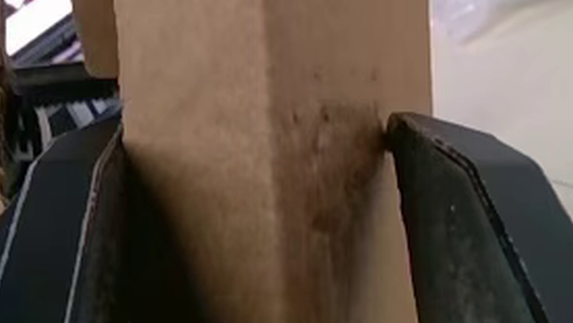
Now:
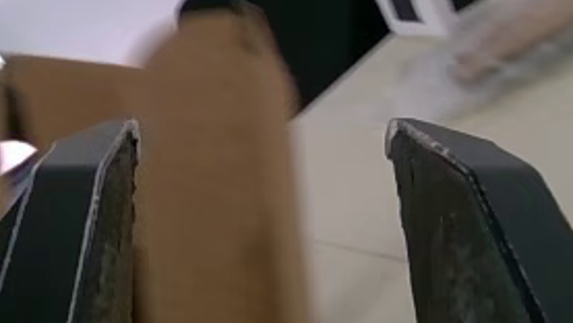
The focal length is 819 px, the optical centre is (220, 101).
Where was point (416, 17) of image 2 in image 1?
out of view
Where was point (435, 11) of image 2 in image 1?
out of view
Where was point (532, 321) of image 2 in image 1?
on the gripper
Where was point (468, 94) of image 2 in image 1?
out of view
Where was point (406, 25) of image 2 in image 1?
out of view
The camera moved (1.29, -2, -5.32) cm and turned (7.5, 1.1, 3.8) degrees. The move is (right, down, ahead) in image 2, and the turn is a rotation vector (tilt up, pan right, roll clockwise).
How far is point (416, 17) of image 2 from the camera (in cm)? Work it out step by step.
Match in image 1: out of view, so can't triangulate
Depth by eye ≈ 92.5 cm
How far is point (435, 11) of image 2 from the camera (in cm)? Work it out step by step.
Match in image 1: out of view, so can't triangulate
Depth by eye ≈ 88.7 cm
